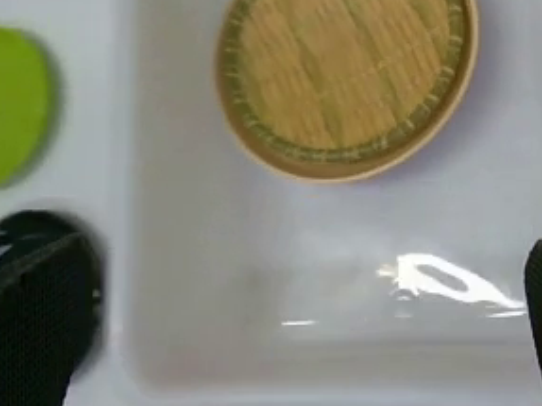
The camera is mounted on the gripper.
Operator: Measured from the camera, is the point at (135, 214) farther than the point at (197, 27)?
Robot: no
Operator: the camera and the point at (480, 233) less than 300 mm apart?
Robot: no
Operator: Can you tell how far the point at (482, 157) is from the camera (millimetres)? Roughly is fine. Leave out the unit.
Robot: 501
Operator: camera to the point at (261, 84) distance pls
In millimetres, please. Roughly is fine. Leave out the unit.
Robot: 542
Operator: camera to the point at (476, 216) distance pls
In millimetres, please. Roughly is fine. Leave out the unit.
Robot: 498
